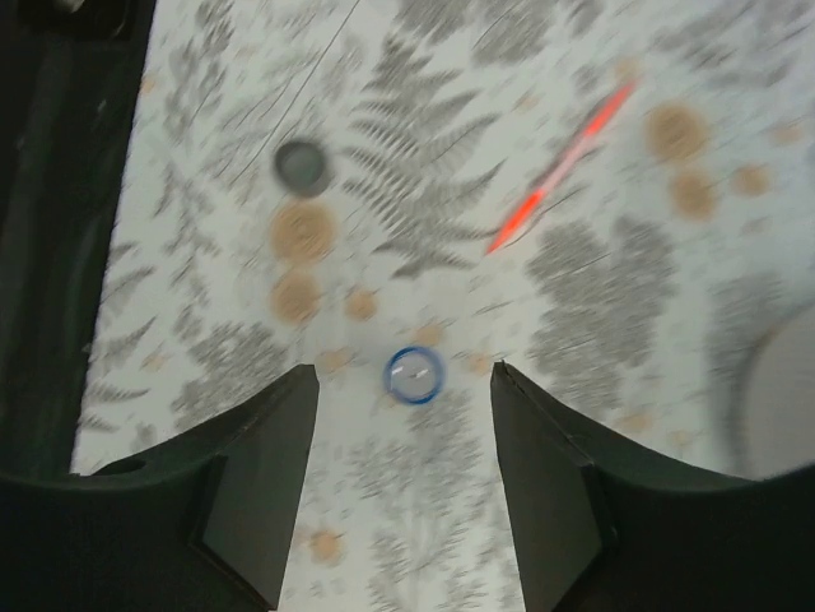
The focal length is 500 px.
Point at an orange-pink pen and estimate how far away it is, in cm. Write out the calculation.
Pixel: (583, 140)
Endpoints: (496, 249), (631, 83)
Span in the image = sqrt((631 - 496)^2 + (249 - 83)^2) = 214 px
Actual span ≈ 13.8 cm
Distance = focal length * actual span / span in the image = 500 * 13.8 / 214 = 32.2 cm
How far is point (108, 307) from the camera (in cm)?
29.8
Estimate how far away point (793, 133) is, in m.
0.309
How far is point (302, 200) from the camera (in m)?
0.305
